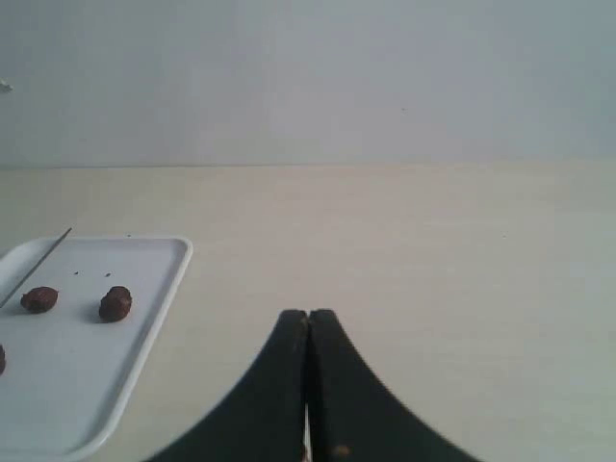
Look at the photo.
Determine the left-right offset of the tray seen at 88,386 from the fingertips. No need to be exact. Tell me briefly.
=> Around 159 millimeters left.
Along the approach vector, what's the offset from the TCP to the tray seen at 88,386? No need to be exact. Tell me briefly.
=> That'd be 188 millimeters.
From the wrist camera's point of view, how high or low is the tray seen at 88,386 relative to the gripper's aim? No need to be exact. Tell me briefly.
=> Approximately 173 millimeters down.
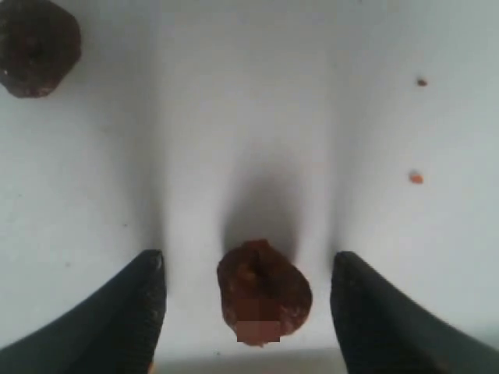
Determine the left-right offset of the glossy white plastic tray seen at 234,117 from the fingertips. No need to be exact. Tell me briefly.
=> Around 4 millimeters left.
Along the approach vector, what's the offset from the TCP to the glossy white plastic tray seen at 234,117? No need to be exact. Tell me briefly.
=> That'd be 27 millimeters.
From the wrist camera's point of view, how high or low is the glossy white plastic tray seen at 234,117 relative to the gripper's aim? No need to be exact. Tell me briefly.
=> Approximately 44 millimeters up.
